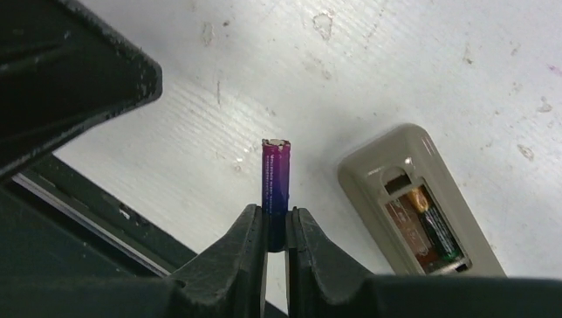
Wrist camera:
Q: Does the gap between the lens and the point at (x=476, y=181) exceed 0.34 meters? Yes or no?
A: no
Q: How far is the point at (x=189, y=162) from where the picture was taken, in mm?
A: about 212 millimeters
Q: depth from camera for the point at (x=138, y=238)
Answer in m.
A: about 0.230 meters
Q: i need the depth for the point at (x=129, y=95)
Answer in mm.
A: about 118 millimeters
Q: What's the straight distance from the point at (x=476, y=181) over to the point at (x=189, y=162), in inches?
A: about 6.1 inches
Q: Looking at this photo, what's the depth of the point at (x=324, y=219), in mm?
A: about 213 millimeters
